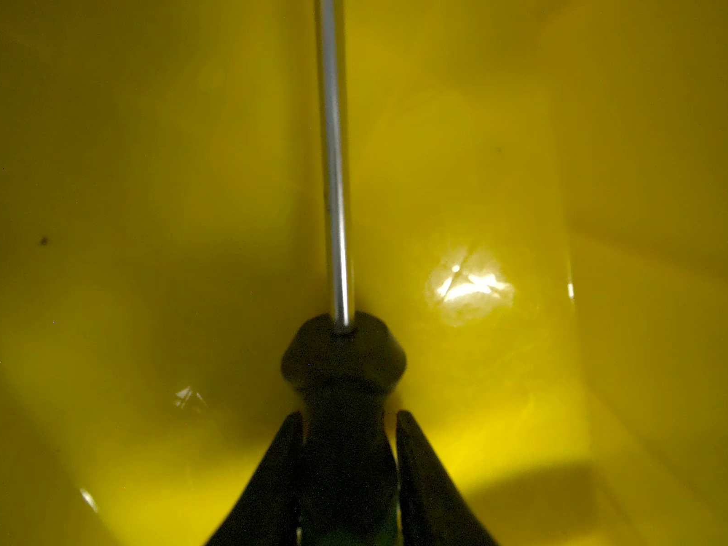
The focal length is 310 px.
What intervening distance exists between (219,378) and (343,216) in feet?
0.20

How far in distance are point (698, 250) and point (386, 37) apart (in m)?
0.07

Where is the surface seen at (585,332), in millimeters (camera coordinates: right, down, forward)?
(62, 15, 88)

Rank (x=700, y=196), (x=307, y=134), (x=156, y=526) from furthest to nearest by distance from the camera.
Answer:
(x=156, y=526), (x=307, y=134), (x=700, y=196)

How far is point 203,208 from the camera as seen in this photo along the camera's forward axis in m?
0.08

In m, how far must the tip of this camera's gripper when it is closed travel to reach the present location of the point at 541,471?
0.07

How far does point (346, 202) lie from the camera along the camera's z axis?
73 millimetres

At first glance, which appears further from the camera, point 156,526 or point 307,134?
point 156,526

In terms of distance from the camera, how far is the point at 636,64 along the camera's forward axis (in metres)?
0.06

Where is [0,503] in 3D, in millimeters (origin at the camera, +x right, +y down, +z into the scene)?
(-96, 57, 79)

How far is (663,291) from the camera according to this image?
63 millimetres

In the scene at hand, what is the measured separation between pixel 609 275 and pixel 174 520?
148 mm

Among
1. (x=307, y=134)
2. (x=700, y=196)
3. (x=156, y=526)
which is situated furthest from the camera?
(x=156, y=526)

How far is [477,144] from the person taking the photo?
0.08m

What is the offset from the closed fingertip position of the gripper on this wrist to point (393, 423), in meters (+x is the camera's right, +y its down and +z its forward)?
(0.013, -0.004, 0.003)

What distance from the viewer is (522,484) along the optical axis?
10.8cm

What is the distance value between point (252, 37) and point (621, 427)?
0.13 m

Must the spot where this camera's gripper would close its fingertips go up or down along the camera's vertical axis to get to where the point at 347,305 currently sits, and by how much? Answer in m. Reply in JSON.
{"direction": "up", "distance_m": 0.040}

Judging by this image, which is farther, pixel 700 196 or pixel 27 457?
pixel 27 457

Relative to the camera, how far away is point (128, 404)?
0.300ft

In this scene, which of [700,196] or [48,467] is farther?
[48,467]

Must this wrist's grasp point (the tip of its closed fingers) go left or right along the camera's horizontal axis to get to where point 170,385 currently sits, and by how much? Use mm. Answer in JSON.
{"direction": "left", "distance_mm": 54}

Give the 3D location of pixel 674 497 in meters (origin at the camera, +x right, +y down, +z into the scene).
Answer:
(0.074, 0.050, 0.077)

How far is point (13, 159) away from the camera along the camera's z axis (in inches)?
2.76

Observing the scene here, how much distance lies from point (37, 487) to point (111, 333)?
0.05m

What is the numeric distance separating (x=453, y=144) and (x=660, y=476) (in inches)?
3.65

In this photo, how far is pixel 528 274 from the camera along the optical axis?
87 mm
